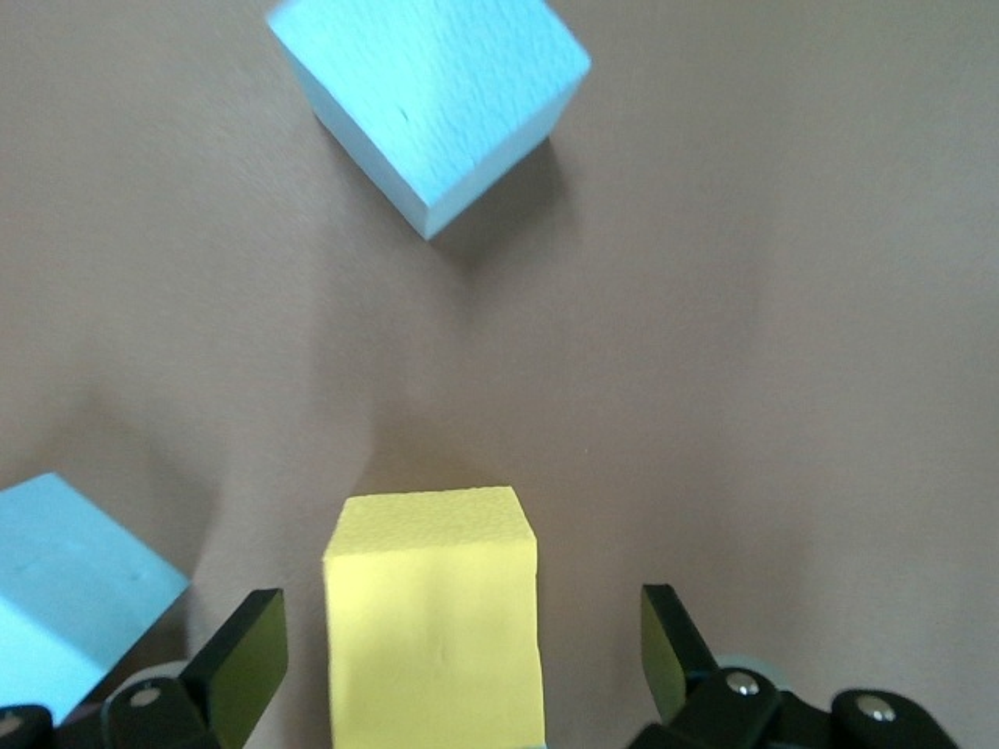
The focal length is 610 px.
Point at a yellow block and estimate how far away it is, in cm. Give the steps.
Location: (431, 570)
Opposite edges: (329, 625), (536, 616)
Size in pixels = √((536 - 329)² + (625 - 616)²) = 207 px
Actual size ≈ 5.4 cm
Distance = focal length · actual size / size in pixels = 610 · 5.4 / 207 = 15.9 cm
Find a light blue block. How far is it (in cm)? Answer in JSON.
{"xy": [439, 92], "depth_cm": 15.4}
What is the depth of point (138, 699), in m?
0.10
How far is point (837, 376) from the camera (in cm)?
23.8
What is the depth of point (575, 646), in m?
0.24
